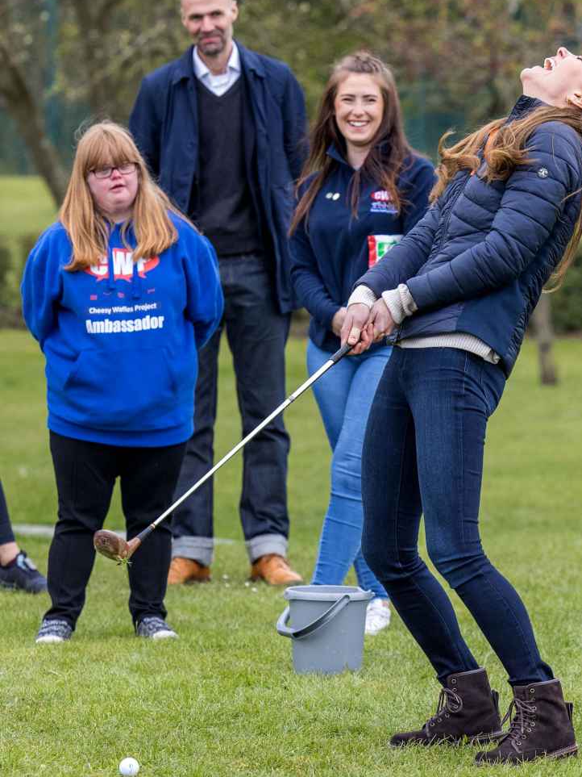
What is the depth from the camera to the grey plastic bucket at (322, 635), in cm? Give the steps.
Edges: (275, 628), (365, 628)
Real size parallel to the image plane ≈ 29.7 cm
Size in the image = 365 - 275 = 90 px
Focal length ≈ 2780 px
Distance = focal length × real size / size in the image = 2780 × 29.7 / 90 = 917.4 cm
